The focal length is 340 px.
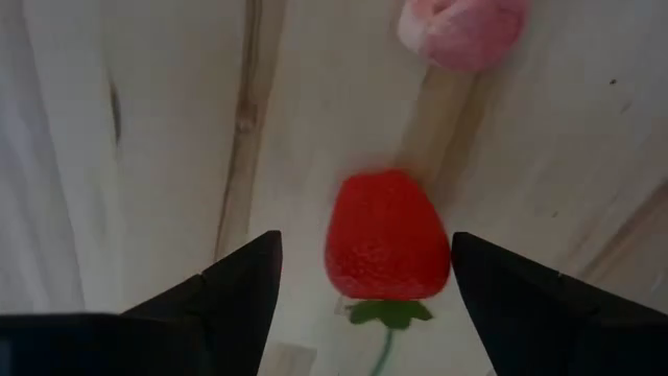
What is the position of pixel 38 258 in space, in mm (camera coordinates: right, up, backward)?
(-123, -28, -138)

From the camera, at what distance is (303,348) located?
0.556 ft

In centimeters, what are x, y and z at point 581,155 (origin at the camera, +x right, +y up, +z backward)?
(8.3, 1.2, -11.2)

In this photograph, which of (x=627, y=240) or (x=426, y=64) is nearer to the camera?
(x=426, y=64)

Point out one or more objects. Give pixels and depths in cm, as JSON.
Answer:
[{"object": "red toy strawberry", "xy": [386, 235], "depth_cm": 9.9}]

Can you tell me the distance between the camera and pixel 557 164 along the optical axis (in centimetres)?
11.4

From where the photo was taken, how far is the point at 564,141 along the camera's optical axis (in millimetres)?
110

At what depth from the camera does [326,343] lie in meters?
0.167

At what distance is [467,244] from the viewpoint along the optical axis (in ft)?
0.317

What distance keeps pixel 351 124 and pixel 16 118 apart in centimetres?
10.7

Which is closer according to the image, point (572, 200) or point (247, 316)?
point (247, 316)

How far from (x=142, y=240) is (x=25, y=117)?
55 mm

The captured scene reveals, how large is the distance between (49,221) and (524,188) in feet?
0.583

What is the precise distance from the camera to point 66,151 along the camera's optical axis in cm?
11.3

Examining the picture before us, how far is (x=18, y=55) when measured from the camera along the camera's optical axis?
0.317ft

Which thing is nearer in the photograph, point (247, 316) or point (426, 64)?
point (247, 316)

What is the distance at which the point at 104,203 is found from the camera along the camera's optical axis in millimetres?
123

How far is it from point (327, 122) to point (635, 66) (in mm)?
92
